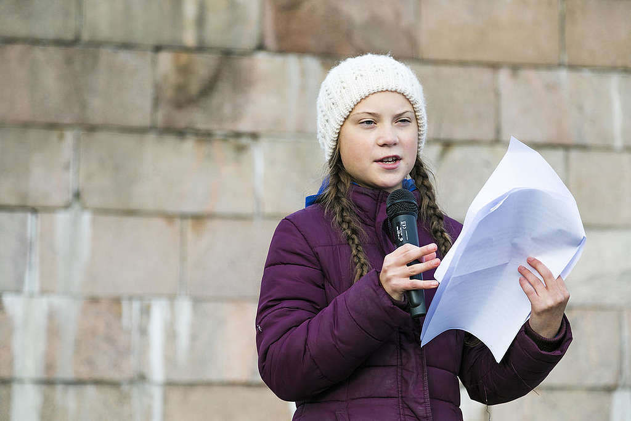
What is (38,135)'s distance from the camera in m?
8.73

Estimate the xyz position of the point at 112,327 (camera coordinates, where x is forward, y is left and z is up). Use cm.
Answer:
(854, 96, -55)

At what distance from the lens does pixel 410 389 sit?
4.38 meters

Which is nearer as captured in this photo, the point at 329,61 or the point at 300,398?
the point at 300,398

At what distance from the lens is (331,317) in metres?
4.23

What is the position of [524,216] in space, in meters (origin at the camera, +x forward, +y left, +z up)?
(4.26, -0.49, -0.01)

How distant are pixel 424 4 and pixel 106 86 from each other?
1757mm

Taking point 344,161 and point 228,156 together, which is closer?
point 344,161

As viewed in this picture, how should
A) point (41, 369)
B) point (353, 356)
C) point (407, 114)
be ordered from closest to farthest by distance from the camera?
point (353, 356) < point (407, 114) < point (41, 369)

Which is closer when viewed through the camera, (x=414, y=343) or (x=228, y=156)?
(x=414, y=343)

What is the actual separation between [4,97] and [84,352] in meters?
1.31

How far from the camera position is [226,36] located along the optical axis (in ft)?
29.8

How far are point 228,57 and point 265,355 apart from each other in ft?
15.7

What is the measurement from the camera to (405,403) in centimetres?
436

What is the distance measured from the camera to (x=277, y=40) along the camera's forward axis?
916 cm

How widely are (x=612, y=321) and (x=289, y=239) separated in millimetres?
4872

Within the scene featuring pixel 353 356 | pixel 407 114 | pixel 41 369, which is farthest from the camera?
pixel 41 369

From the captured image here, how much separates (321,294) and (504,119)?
5.01 metres

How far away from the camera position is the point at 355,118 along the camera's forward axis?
16.4 ft

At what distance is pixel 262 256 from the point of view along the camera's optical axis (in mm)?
8867

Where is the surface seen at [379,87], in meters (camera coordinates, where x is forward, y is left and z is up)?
(5.03, -0.18, 0.34)

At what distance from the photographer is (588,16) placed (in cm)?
968

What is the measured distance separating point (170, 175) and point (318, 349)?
15.5ft
